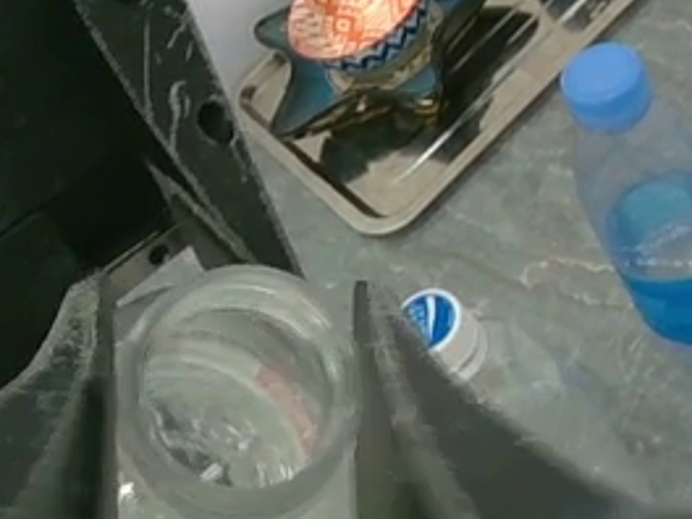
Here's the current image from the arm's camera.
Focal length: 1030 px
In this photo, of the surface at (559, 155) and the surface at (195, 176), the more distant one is the surface at (559, 155).
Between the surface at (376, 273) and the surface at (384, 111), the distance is 0.133 meters.
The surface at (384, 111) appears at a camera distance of 0.764 meters.
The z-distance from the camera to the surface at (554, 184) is 0.676 meters.
